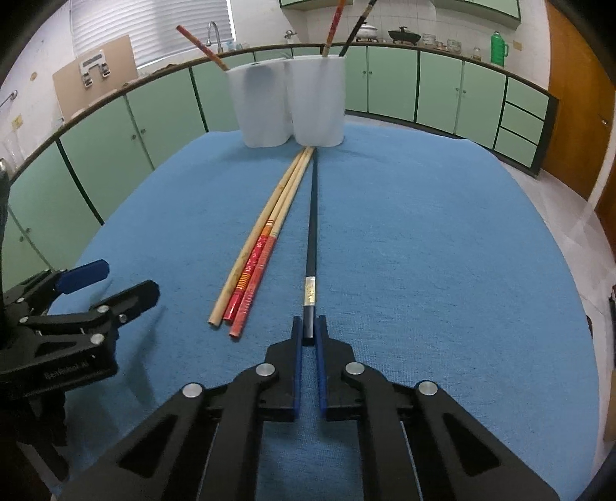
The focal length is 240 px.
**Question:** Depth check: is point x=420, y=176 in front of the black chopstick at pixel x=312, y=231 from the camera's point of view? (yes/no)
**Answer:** No.

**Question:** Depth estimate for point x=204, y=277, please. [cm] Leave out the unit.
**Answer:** 15.0

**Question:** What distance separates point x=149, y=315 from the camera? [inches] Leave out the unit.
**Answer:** 5.2

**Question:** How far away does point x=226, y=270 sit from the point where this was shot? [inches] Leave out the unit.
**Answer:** 6.0

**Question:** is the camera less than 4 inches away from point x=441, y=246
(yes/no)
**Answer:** No.

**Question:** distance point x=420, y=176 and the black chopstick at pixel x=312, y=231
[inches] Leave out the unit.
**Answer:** 5.4

